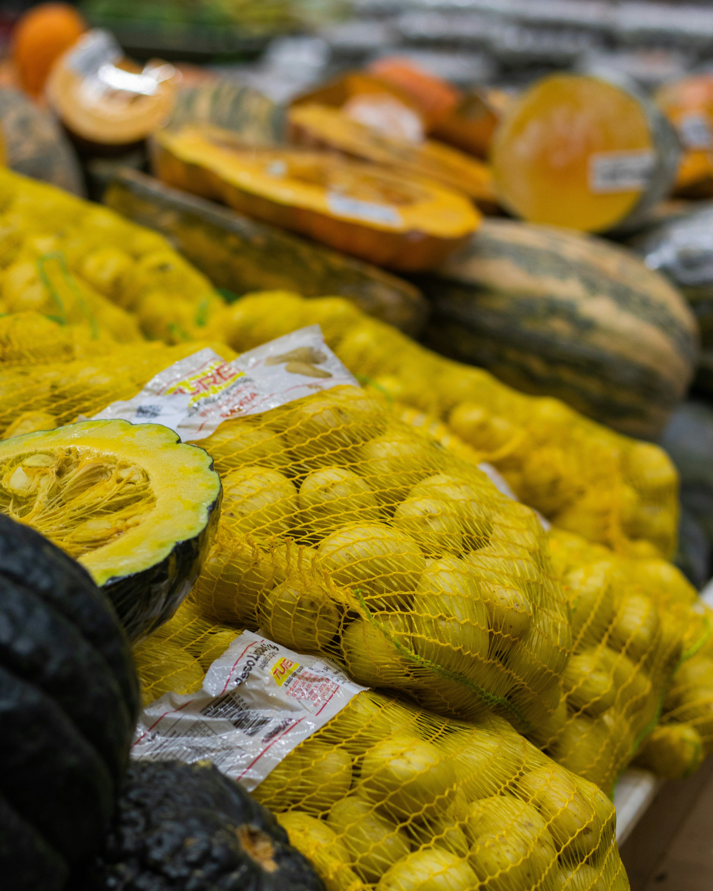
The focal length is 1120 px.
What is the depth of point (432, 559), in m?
0.661
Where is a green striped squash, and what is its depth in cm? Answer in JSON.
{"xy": [565, 322], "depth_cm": 111.7}
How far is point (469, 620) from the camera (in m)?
0.643
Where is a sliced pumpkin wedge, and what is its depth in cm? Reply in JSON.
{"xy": [323, 196], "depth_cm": 103.6}
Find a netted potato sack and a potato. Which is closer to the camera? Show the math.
Netted potato sack: pixel (491, 423), depth ≈ 89.3 cm
Potato: pixel (450, 618), depth ≈ 64.0 cm
Comparison: 64.0 < 89.3
Answer: potato
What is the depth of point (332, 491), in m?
0.683
